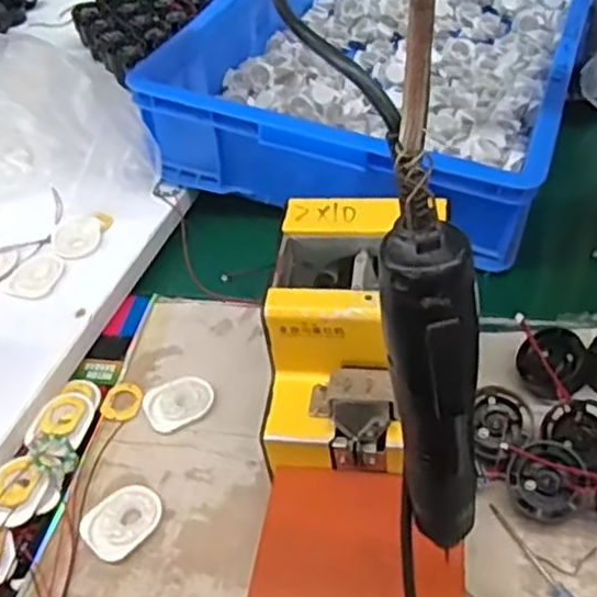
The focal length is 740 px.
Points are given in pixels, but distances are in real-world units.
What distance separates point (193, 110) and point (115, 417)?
0.31m

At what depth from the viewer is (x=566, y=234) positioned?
947 mm

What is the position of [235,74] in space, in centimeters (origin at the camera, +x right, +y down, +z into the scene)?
(-7.5, -26.7, 87.6)

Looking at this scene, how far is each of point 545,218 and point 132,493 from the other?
0.63 meters

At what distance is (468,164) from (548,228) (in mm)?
348

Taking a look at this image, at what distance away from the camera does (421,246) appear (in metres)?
0.29

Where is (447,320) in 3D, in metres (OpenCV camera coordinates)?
(0.059, 0.009, 0.293)

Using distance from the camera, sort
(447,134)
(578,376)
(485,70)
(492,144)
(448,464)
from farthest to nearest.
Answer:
1. (485,70)
2. (447,134)
3. (492,144)
4. (578,376)
5. (448,464)

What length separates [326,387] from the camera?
50.9cm

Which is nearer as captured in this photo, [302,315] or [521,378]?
[302,315]

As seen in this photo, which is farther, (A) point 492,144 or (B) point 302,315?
(A) point 492,144

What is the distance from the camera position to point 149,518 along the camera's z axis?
21.81 inches

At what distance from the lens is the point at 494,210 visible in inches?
26.98

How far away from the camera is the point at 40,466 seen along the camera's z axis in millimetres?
581

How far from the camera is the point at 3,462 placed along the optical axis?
584 millimetres

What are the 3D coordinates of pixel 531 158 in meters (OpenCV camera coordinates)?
(0.207, -0.124, 0.654)

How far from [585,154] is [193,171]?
0.48m

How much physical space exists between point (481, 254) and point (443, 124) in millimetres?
183

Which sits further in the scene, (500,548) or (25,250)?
(25,250)

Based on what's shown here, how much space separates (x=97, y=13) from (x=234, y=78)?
31.9 cm

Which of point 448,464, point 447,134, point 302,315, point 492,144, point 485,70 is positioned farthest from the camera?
point 485,70

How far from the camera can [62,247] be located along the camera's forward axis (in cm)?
75.6

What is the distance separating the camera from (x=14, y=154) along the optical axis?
81.6cm
